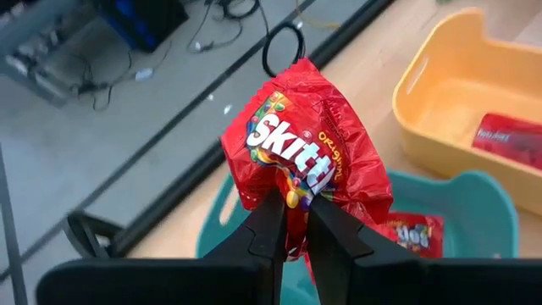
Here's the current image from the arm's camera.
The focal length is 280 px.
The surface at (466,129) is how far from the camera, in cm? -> 27.4 cm.
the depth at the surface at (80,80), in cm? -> 220.7 cm.
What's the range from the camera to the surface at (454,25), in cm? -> 25.4 cm.
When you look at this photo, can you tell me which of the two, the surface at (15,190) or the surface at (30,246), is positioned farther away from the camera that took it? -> The surface at (15,190).
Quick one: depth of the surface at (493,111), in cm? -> 27.4 cm.
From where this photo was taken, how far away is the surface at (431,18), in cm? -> 36.0 cm.
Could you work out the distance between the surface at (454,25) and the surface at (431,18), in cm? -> 12.9 cm.
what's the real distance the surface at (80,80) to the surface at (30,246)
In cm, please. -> 130.2 cm.
